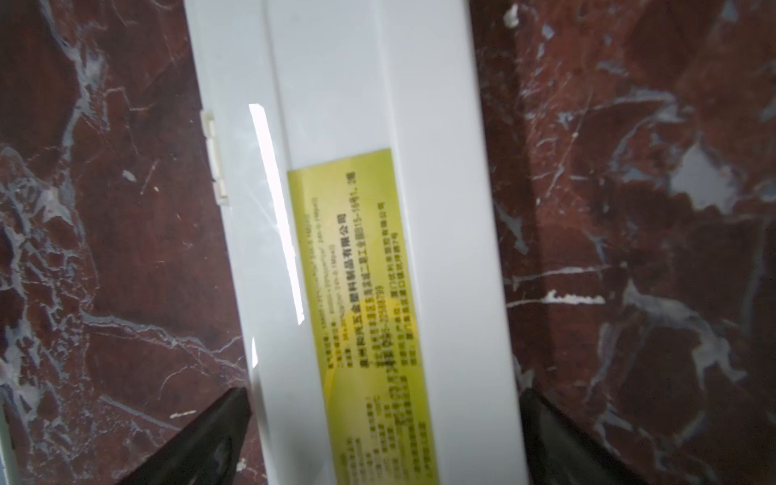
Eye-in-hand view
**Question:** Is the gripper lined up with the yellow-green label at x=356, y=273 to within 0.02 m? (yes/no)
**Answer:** No

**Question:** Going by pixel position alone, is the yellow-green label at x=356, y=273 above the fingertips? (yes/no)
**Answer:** Yes

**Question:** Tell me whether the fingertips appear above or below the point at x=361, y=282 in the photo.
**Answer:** Below

